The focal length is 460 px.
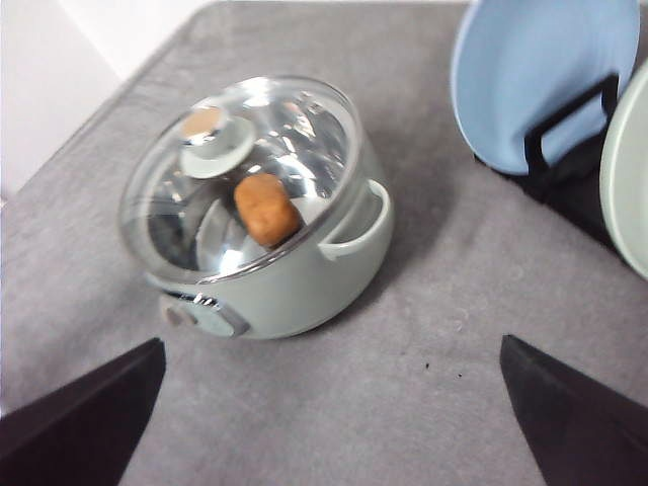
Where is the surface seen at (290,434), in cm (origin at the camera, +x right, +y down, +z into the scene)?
(-3.8, 17.0, 40.4)

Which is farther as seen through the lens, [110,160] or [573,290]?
[110,160]

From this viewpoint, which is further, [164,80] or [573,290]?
[164,80]

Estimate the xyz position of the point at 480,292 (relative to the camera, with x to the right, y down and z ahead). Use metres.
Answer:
(0.135, 0.046, 0.420)

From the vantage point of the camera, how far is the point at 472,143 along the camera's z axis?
414 mm

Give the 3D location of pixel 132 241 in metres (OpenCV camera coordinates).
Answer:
(-0.183, 0.000, 0.420)

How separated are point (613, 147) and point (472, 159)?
8.50 inches

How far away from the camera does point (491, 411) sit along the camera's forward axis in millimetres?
359

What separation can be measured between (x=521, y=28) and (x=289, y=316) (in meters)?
0.33

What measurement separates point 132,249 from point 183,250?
0.207 feet

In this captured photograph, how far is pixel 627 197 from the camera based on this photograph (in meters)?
0.32

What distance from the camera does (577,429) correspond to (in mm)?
87

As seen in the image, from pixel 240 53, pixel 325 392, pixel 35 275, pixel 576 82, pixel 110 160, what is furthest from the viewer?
pixel 240 53

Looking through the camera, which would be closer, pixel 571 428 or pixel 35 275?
pixel 571 428

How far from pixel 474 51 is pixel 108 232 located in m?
0.53

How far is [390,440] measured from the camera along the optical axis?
37.1cm

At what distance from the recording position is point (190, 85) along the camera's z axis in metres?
0.80

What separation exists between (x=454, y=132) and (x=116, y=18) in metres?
1.11

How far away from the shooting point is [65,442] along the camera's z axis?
76mm

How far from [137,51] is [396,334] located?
1.27 m

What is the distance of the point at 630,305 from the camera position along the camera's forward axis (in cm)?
37.4

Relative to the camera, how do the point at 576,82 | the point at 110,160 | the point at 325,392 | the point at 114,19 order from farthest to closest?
the point at 114,19, the point at 110,160, the point at 576,82, the point at 325,392

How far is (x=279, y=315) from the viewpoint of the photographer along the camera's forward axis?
393mm
